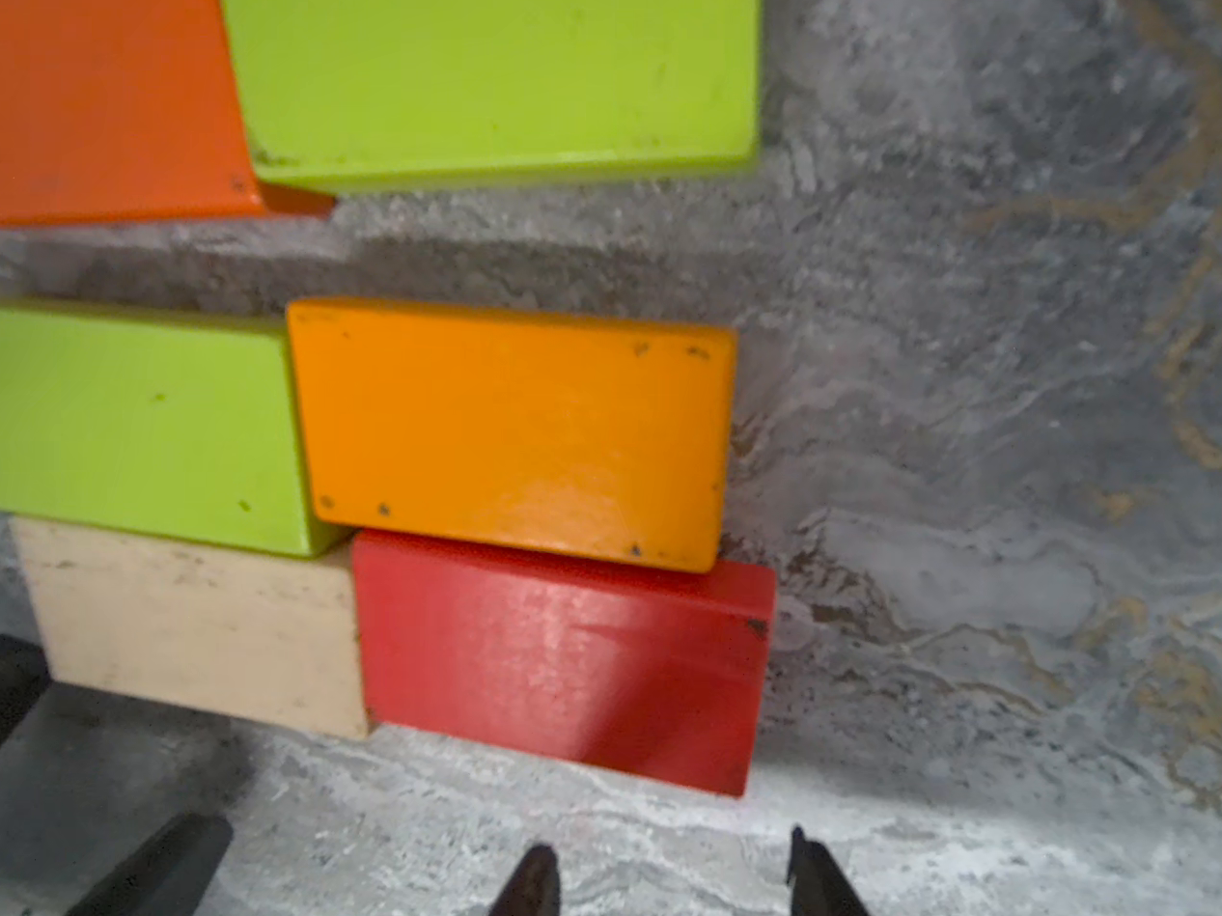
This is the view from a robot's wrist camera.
A gripper closing on the red block at 603,664 needs an opening of about 1.1 inches.
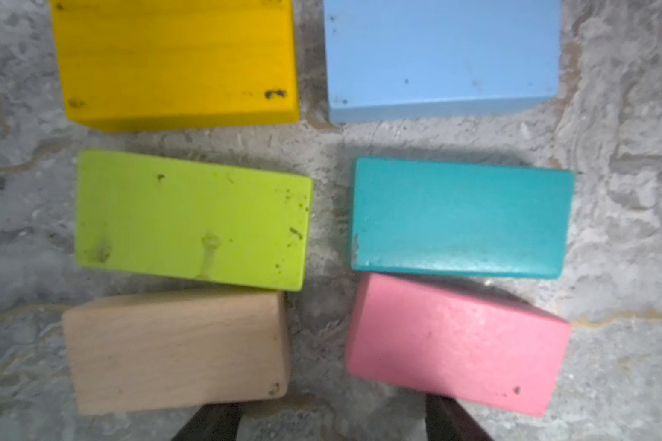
A gripper closing on the green block at 173,217 needs an opening of about 1.1 inches.
